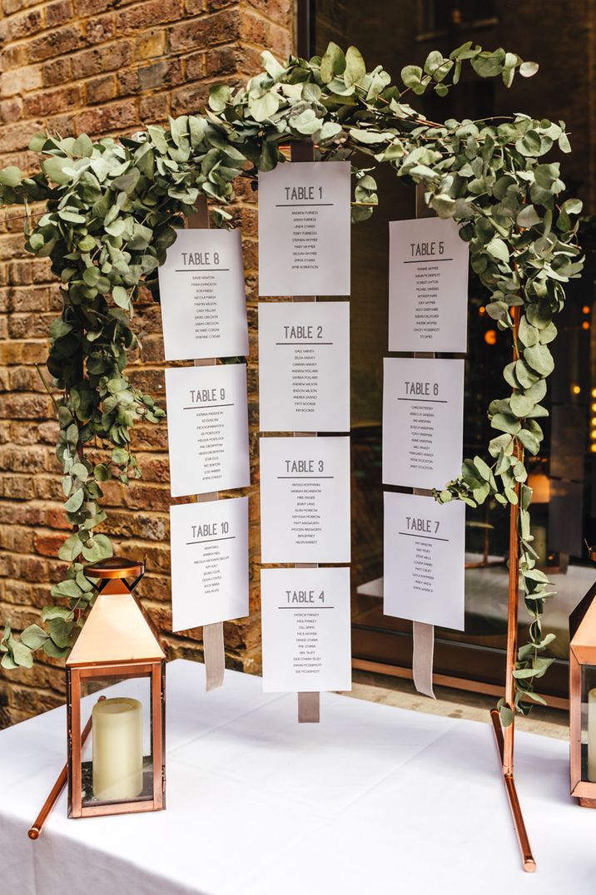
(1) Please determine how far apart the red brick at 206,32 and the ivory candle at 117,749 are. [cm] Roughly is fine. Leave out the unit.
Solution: 155
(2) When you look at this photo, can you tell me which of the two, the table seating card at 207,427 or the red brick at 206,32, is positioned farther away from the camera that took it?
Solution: red brick
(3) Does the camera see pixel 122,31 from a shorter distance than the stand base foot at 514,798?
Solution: No.
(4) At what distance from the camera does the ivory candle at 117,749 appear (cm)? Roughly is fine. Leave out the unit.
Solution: 193
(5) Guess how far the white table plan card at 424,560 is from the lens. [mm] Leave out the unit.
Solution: 2079
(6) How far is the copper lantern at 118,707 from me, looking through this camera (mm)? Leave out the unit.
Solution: 1963
